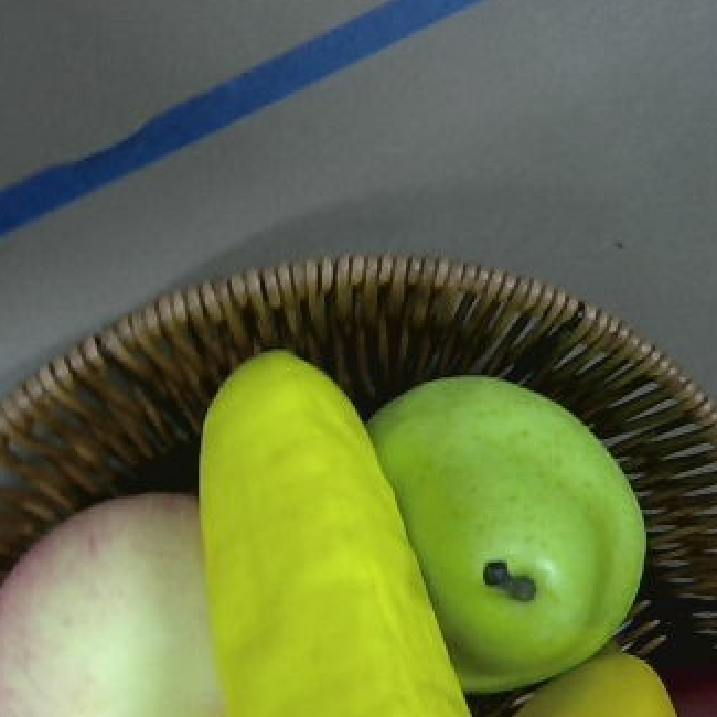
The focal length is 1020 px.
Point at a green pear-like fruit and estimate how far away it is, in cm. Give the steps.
Pixel: (521, 512)
Edge pixels: (470, 376), (575, 664)
Size in the image = √((575 - 470)² + (664 - 376)²) = 307 px
Real size ≈ 6.4 cm
Depth = focal length · real size / size in the image = 1020 · 6.4 / 307 = 21.3 cm
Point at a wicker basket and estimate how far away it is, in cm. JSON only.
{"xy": [100, 424], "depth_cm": 23.4}
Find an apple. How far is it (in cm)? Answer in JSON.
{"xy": [89, 687], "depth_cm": 18.9}
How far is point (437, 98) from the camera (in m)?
0.26
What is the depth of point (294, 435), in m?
0.19
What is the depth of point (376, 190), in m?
0.27
